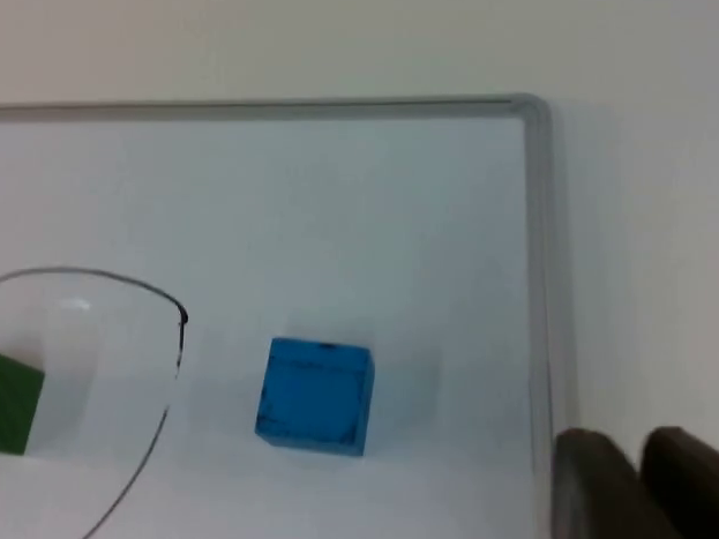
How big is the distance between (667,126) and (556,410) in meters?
0.197

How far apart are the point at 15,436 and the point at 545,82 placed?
1.266 feet

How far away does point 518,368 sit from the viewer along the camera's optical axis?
0.387m

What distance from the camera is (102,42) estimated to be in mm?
523

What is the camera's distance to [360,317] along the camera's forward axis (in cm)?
40.8

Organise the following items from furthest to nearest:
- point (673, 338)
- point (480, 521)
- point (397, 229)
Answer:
point (397, 229) > point (673, 338) > point (480, 521)

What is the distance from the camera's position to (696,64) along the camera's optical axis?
0.462 meters

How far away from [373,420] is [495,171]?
0.567 feet

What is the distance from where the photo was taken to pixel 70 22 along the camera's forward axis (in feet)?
1.754

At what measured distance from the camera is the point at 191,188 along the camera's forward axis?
0.458 m

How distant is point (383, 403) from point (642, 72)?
0.899 ft

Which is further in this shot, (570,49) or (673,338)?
(570,49)

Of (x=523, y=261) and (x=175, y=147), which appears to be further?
(x=175, y=147)

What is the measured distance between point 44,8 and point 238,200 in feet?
0.797

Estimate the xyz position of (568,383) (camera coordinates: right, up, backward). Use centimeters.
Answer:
(11.3, -6.2, -38.2)

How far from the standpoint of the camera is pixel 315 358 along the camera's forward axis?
0.349 meters

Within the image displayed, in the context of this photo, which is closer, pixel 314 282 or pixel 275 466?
pixel 275 466

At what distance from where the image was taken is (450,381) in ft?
1.271

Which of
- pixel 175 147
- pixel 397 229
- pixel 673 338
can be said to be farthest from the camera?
pixel 175 147

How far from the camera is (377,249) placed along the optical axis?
425 millimetres

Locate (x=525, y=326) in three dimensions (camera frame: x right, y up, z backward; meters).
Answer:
(0.094, -0.032, -0.396)

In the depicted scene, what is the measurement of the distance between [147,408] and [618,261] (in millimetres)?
282

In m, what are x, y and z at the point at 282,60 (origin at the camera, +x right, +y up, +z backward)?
(-0.054, 0.146, -0.498)
